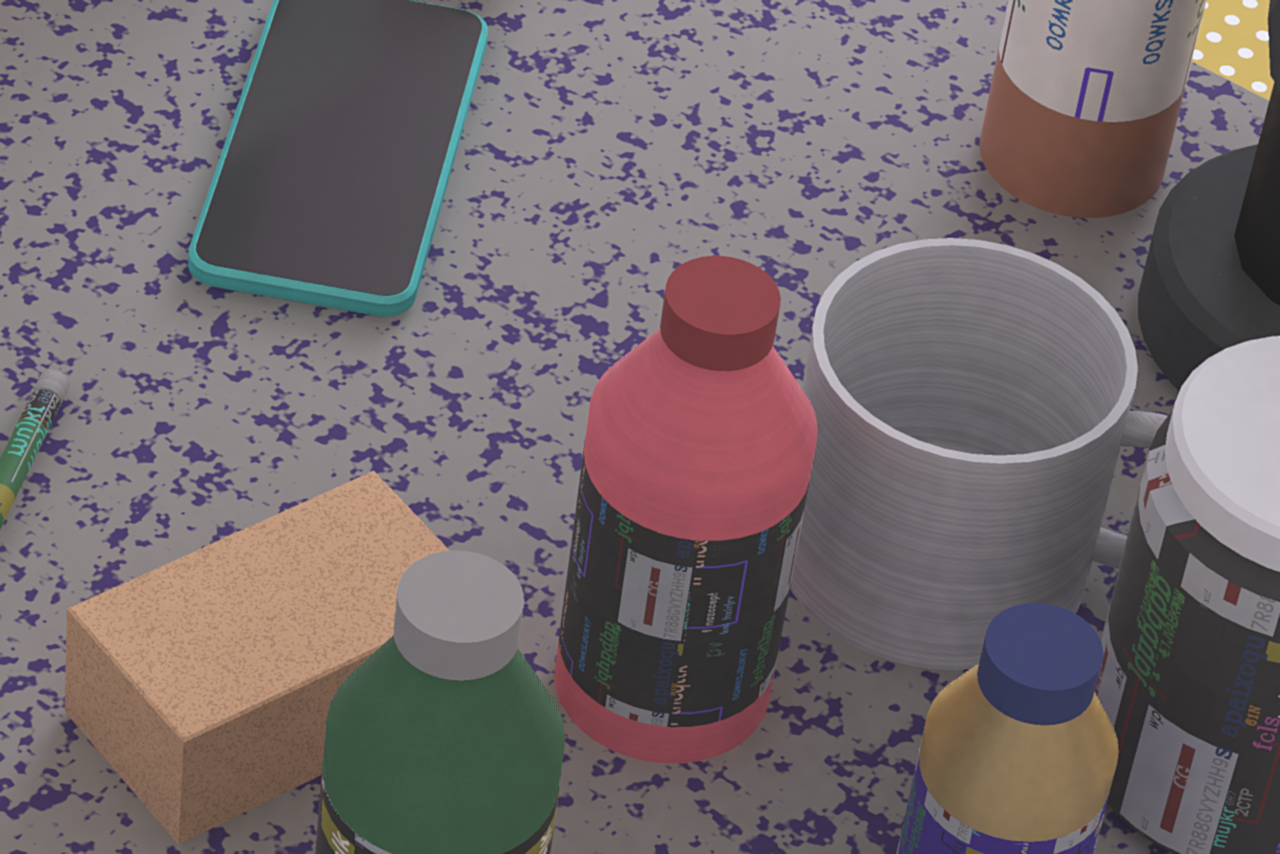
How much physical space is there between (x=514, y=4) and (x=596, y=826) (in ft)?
1.157

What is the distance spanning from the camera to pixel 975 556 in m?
1.247

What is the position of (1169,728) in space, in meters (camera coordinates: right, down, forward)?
(0.141, 0.080, 1.203)

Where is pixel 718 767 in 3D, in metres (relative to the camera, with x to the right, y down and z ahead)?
(0.022, 0.094, 1.243)

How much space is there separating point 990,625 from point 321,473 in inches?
10.00

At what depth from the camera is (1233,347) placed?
1.194 metres

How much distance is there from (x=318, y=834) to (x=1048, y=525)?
244 mm

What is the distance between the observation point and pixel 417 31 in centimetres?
144.5

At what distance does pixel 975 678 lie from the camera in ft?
3.749

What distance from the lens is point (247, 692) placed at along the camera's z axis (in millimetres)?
1188

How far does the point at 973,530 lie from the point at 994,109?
0.227 metres

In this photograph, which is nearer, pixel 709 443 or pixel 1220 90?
pixel 709 443

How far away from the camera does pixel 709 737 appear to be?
123.8 cm

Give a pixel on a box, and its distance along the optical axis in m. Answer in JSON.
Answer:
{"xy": [239, 653], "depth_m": 1.198}

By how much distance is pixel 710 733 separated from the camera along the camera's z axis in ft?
4.059

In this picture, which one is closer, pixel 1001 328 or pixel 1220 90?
pixel 1001 328

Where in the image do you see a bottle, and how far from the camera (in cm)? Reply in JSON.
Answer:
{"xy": [1016, 745], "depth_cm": 113.2}

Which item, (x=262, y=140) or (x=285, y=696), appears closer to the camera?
(x=285, y=696)

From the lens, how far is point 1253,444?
3.831 feet
